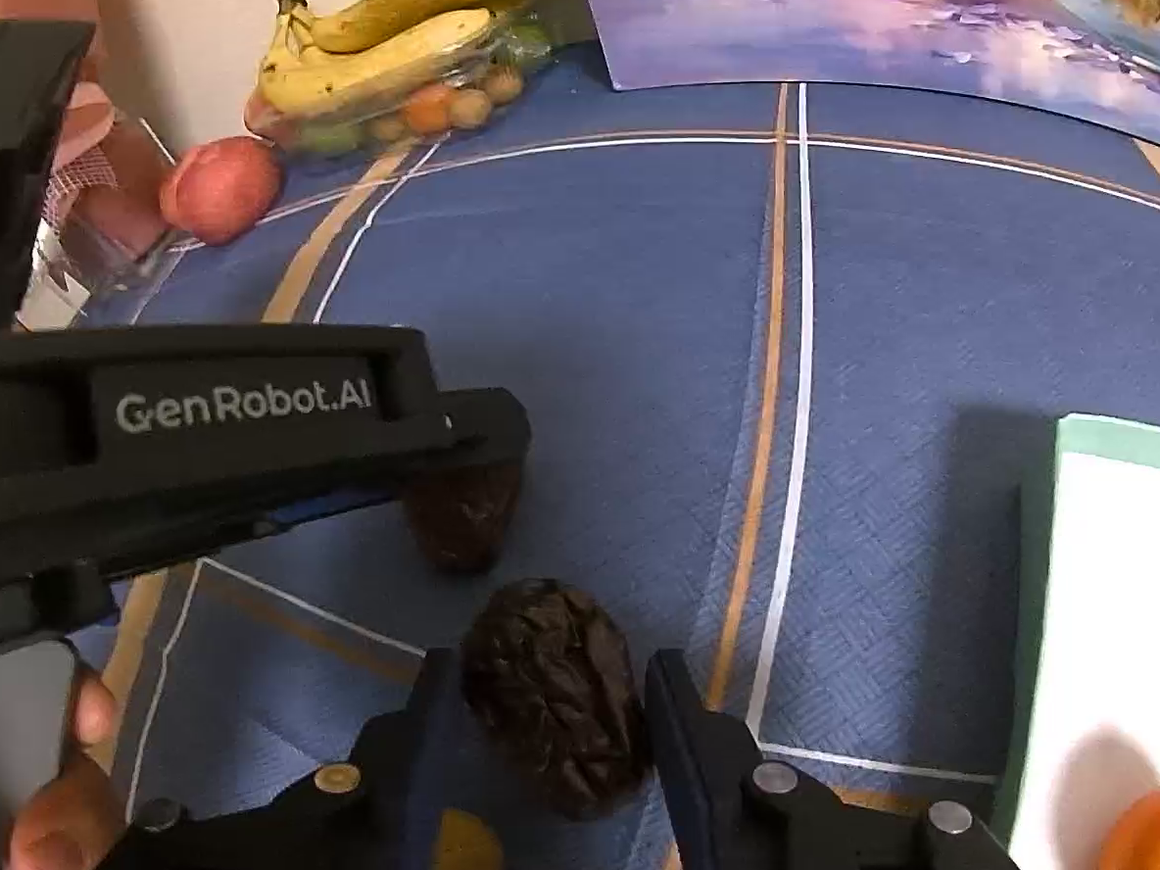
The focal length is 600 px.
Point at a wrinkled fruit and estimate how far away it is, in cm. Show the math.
Pixel: (556, 697)
Opposite edges: (492, 746), (627, 647)
Size in the image = sqrt((627 - 492)^2 + (746 - 647)^2) = 167 px
True size ≈ 3.4 cm
Depth = focal length * true size / size in the image = 600 * 3.4 / 167 = 12.2 cm
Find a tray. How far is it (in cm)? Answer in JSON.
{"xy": [1041, 623], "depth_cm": 8.4}
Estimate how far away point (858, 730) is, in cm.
11.3
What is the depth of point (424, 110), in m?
0.288
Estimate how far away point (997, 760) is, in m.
0.097
